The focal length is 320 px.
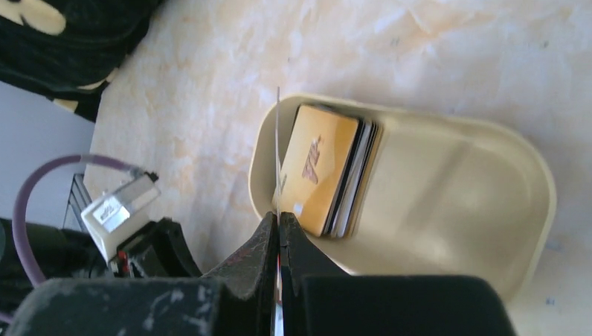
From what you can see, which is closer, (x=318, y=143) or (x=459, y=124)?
(x=459, y=124)

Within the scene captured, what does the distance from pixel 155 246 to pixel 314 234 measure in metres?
0.159

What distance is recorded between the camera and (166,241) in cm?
30.2

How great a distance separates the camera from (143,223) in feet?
0.963

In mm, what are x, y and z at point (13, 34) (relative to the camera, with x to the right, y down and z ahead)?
(-363, -171, 403)

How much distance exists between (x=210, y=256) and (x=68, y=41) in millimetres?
341

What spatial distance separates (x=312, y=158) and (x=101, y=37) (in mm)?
381

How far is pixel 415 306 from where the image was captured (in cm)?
3.2

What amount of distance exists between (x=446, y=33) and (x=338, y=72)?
82mm

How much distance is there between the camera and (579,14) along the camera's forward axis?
16.5 centimetres

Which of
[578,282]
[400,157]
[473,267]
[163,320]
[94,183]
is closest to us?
[163,320]

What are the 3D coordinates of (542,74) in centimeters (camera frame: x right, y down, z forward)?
(13.2, -5.0, 17.3)

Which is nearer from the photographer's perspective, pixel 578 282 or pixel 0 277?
pixel 578 282

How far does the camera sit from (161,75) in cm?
46.1

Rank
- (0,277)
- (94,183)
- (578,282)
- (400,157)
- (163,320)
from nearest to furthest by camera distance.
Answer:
1. (163,320)
2. (578,282)
3. (400,157)
4. (0,277)
5. (94,183)

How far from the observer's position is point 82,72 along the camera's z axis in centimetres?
49.5

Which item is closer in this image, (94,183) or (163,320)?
(163,320)

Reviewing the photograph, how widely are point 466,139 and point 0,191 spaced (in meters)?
0.817

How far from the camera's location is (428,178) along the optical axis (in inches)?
8.20

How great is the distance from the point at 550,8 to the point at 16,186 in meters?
0.854

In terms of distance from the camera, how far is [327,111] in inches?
9.07

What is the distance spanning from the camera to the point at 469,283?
0.111 feet

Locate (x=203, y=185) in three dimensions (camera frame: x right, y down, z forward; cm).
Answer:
(-10.9, 2.0, 37.7)
